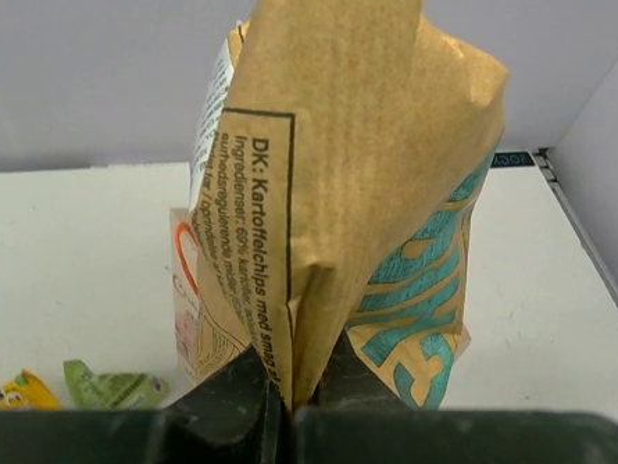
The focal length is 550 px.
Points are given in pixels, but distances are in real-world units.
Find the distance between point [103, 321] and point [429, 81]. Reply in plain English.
That's roughly 60.2 cm.
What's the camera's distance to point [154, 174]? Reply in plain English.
It's about 74.9 cm away.
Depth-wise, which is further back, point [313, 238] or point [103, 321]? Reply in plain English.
Point [103, 321].
